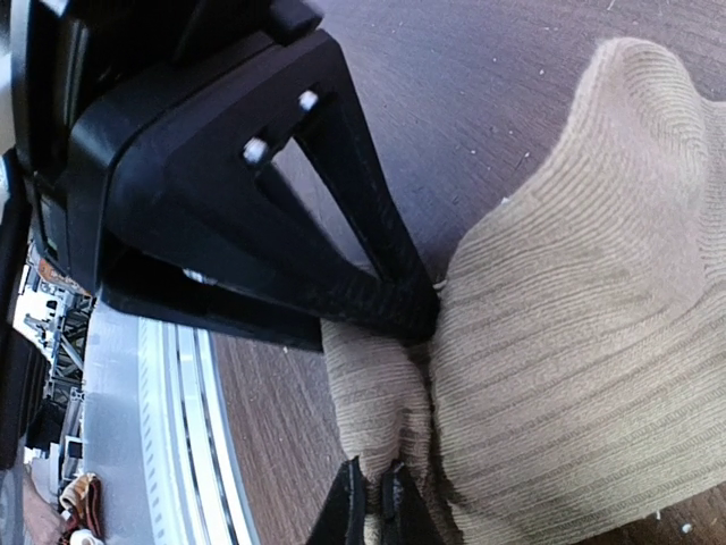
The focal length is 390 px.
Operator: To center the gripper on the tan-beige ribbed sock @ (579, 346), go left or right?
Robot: right
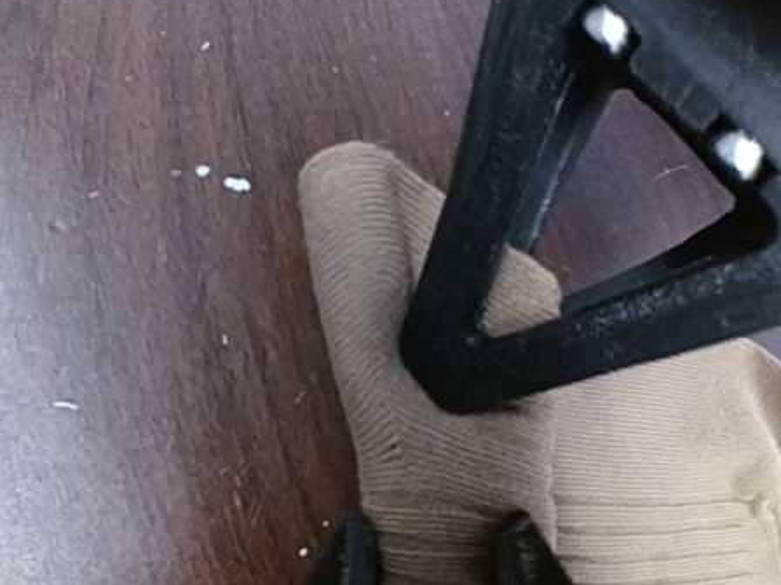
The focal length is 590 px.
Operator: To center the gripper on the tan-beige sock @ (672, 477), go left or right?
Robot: right
